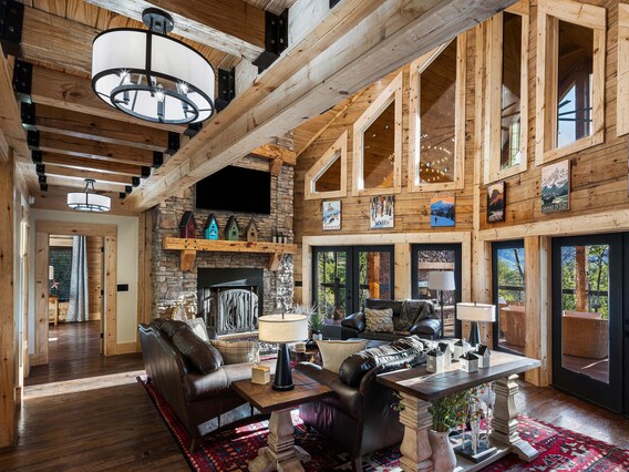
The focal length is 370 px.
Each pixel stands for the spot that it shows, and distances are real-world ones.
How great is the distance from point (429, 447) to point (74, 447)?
3.10 m

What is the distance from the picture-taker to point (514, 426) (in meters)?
3.35

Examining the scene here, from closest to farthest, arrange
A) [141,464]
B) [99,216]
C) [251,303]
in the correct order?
[141,464] → [99,216] → [251,303]

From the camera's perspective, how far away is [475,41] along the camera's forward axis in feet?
20.8

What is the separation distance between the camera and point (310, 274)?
830 cm

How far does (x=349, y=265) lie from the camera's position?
25.7 ft

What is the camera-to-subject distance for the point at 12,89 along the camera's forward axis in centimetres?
231

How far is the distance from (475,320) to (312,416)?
1.92 m

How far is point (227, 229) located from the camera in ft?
23.7

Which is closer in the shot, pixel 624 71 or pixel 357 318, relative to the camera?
pixel 624 71

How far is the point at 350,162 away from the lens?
7769mm

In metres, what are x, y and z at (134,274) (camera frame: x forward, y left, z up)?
(6.72, 3.25, -0.69)

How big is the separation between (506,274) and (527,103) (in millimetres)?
2517

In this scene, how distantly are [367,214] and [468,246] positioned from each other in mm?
2020

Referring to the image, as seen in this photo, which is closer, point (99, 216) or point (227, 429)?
point (227, 429)

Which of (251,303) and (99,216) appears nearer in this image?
(99,216)

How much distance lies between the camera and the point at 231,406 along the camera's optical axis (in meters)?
3.41

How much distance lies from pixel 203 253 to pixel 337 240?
268cm

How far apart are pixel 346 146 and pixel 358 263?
244cm

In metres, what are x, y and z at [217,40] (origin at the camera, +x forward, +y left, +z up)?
(1.84, 0.48, 0.96)

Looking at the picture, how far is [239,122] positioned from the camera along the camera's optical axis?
276 cm

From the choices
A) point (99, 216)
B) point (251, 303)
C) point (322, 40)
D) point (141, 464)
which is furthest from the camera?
point (251, 303)

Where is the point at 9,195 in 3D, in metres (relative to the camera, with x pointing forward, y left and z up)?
(3.52, 2.90, 0.38)
